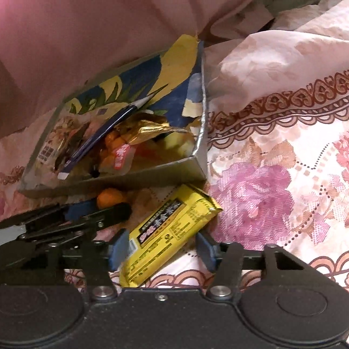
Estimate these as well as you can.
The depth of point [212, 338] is 4 centimetres.
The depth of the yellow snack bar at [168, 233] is 16 centimetres.
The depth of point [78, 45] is 46 centimetres.
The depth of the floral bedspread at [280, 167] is 16 centimetres.
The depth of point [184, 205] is 17 centimetres.
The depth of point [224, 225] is 15 centimetres.
